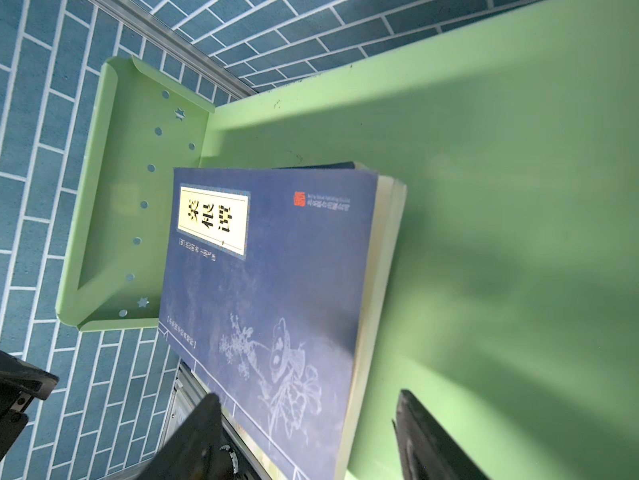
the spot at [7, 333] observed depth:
466 millimeters
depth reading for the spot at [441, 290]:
114 millimeters
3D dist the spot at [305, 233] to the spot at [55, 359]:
730 millimeters
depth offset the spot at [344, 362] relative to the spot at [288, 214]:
-25 millimeters
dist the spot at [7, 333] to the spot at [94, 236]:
520 millimeters
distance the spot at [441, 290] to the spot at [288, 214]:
72 millimeters
